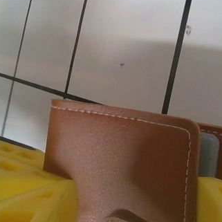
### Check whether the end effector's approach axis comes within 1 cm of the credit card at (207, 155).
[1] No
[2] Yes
[1]

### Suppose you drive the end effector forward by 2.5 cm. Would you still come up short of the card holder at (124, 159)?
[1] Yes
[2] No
[2]

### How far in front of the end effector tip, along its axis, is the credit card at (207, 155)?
5 mm

